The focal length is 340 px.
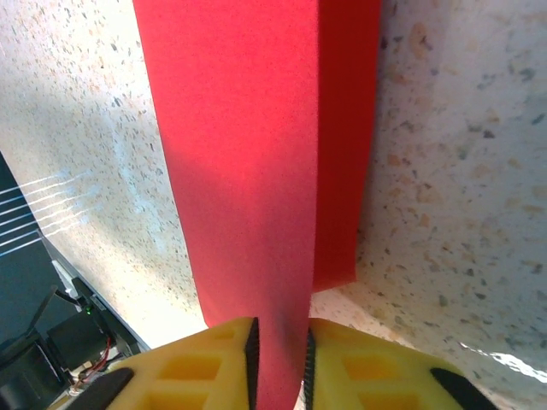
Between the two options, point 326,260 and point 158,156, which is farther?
point 158,156

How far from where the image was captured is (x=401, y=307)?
0.088 m

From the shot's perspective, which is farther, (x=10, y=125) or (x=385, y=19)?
(x=10, y=125)

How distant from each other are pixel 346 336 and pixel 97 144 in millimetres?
188

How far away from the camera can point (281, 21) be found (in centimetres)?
6.3

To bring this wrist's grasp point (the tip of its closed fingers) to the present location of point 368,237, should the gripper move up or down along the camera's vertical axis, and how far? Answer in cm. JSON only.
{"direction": "up", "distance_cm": 2.7}

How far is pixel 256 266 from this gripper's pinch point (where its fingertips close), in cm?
2.2

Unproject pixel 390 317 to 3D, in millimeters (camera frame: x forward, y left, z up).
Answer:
(92, -32, -30)

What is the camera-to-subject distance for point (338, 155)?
0.230ft

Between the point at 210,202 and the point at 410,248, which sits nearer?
the point at 410,248

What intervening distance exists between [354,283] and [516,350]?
0.039 m

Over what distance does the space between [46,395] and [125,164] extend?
358 millimetres

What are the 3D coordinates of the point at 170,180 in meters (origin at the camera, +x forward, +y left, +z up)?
(0.145, 0.045, 0.012)

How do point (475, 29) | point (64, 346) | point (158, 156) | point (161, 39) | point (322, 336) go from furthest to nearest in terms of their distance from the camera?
point (64, 346), point (158, 156), point (161, 39), point (322, 336), point (475, 29)

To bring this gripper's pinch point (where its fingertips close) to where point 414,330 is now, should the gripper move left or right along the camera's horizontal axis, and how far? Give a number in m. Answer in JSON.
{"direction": "right", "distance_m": 0.036}

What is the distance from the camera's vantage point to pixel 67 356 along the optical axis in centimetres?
40.8

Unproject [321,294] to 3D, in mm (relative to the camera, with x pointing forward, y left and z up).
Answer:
(109, -15, -28)

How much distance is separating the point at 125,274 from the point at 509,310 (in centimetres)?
28.6

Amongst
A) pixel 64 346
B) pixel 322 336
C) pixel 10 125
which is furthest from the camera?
pixel 64 346

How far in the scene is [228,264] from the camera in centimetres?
12.7

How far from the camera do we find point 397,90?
0.065 m

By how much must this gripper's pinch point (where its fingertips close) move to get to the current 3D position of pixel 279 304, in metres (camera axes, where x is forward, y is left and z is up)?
(0.003, 0.000, 0.007)

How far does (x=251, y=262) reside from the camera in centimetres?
10.8

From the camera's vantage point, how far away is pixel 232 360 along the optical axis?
65mm

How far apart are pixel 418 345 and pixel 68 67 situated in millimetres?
209

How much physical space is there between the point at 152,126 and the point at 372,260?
0.347ft

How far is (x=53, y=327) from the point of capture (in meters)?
0.419
